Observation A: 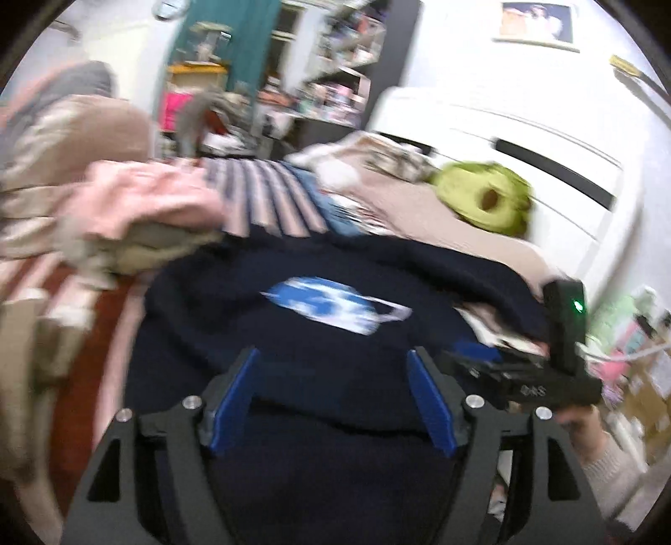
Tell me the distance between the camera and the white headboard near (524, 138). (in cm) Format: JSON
{"value_cm": 63.4}
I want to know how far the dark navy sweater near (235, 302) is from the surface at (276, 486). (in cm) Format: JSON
{"value_cm": 22.6}
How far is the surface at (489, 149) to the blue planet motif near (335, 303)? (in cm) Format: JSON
{"value_cm": 91.5}
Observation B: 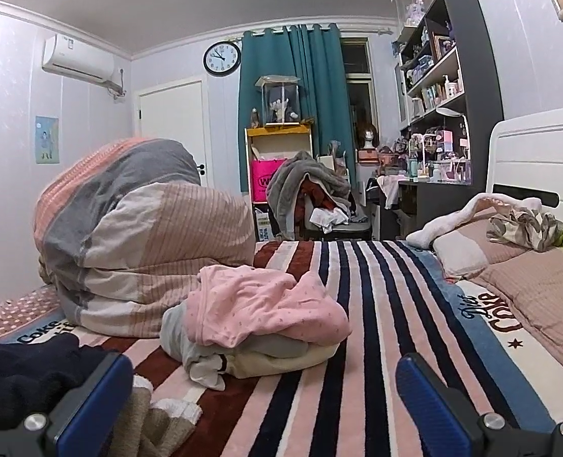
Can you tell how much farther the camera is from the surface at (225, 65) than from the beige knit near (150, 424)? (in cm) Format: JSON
{"value_cm": 274.4}
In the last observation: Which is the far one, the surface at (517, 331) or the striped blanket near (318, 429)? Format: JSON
{"value": "surface at (517, 331)"}
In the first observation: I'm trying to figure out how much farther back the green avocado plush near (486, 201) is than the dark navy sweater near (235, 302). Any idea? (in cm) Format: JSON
{"value_cm": 36.0}
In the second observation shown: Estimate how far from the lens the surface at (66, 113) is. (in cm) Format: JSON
{"value_cm": 221.7}
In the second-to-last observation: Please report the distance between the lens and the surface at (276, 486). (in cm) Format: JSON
{"value_cm": 15.1}
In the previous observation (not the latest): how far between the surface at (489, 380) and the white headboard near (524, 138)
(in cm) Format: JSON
{"value_cm": 95.4}
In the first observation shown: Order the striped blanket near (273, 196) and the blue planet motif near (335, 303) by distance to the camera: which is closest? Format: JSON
{"value": "blue planet motif"}
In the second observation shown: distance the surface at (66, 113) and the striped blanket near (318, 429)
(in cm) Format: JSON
{"value_cm": 304.7}
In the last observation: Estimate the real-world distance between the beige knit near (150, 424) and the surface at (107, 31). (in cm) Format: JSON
{"value_cm": 356.6}
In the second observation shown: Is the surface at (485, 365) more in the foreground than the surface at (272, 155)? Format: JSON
{"value": true}
